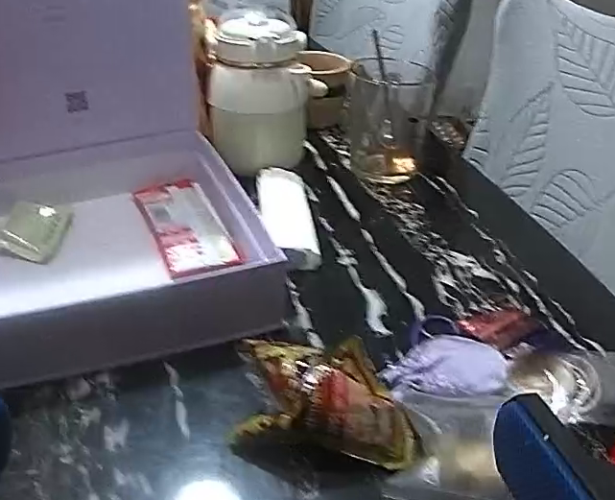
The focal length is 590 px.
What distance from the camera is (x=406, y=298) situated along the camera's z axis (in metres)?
0.442

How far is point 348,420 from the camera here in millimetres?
300

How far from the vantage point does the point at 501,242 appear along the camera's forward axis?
512mm

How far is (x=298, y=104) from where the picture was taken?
0.548 meters

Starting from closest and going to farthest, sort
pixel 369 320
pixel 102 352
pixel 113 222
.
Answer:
pixel 102 352 < pixel 369 320 < pixel 113 222

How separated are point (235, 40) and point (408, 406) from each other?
0.354 metres

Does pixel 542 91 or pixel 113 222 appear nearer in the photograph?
pixel 113 222

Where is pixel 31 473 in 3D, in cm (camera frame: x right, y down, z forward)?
(-15.3, 12.9, 29.1)

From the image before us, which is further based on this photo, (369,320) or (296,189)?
(296,189)

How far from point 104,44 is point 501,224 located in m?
0.397

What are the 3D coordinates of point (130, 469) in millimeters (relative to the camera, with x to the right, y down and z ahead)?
(-97, 125, 305)

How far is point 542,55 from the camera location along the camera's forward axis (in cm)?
58.1

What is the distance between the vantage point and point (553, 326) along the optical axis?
420 mm

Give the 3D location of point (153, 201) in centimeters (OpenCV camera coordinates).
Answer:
(-13.9, -4.4, 51.7)

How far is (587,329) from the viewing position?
0.420 m

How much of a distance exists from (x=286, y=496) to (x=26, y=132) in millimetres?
376

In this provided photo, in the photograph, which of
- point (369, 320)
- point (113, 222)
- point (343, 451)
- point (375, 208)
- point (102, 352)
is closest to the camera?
point (343, 451)

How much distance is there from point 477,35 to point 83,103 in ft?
6.473

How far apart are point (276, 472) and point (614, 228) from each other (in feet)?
1.305

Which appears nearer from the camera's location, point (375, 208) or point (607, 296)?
point (607, 296)

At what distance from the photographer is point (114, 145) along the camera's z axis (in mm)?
512

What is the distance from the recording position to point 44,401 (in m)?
0.337

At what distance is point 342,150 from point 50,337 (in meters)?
0.404
